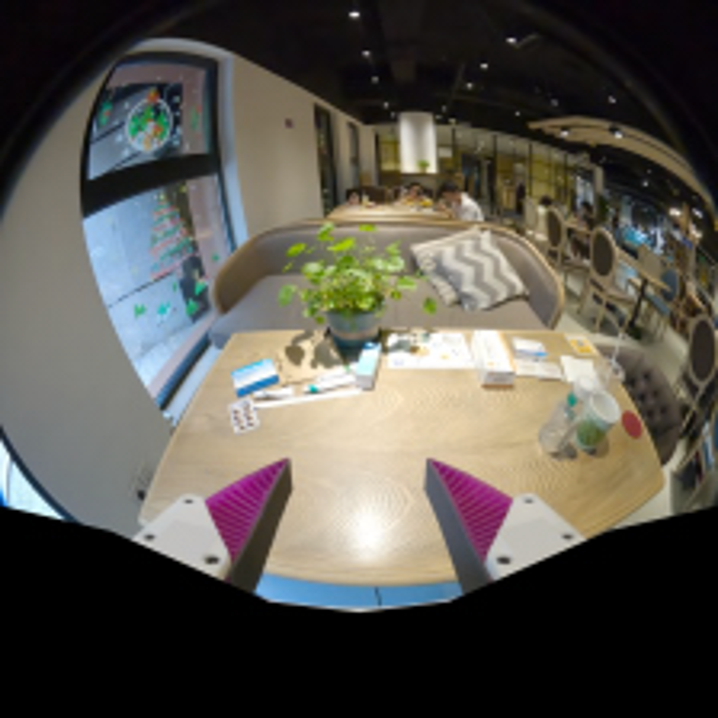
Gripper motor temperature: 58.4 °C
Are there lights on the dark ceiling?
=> Yes, several small lights
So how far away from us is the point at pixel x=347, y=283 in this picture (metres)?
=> about 0.59 m
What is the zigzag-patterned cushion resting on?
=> The grey sofa
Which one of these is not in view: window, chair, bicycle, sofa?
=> Bicycle
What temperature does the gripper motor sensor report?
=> 58.4 °C
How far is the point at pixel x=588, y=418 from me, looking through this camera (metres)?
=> about 0.39 m
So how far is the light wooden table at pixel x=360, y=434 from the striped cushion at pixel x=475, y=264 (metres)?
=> about 1.13 m
